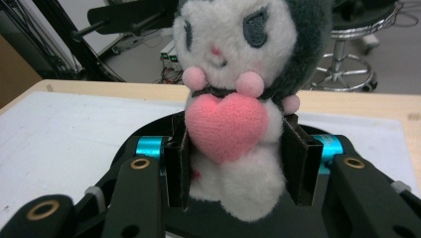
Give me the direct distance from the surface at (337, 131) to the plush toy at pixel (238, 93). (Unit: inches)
9.7 inches
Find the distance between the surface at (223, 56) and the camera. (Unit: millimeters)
78 millimeters
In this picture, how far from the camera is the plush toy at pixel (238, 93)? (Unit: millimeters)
80 millimeters
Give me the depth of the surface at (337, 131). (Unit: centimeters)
27.4 centimeters
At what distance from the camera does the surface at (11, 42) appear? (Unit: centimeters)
188.9 centimeters
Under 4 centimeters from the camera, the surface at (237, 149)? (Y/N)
N
